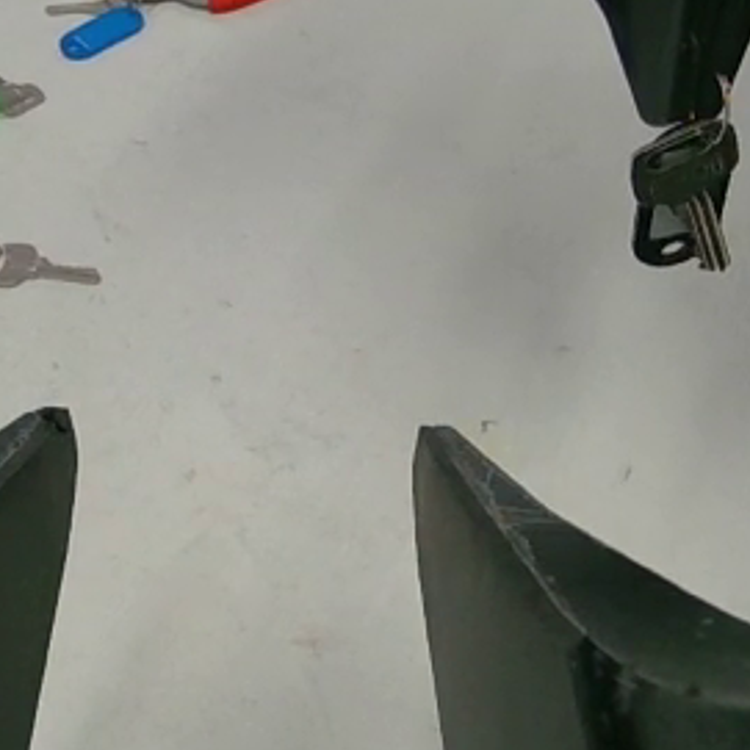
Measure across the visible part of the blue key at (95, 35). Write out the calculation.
True size ≈ 4.7 cm
Edge pixels: (62, 52), (139, 13)
Size in pixels = √((139 - 62)² + (52 - 13)²) = 86 px
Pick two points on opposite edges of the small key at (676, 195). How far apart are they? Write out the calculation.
True size ≈ 2.0 cm
Edge pixels: (637, 195), (723, 195)
Size in pixels = 723 - 637 = 86 px
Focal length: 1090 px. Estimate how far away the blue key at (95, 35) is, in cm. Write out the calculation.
Depth = focal length × true size / size in pixels = 1090 × 4.7 / 86 = 59.6 cm
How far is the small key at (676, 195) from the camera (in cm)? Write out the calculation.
Depth = focal length × true size / size in pixels = 1090 × 2.0 / 86 = 25.3 cm
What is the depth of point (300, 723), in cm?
32.0
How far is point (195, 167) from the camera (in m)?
0.50
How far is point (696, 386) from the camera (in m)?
0.39
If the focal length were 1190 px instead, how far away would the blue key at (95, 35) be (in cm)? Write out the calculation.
Depth = focal length × true size / size in pixels = 1190 × 4.7 / 86 = 65.0 cm
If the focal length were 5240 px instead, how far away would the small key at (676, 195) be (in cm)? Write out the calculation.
Depth = focal length × true size / size in pixels = 5240 × 2.0 / 86 = 121.9 cm
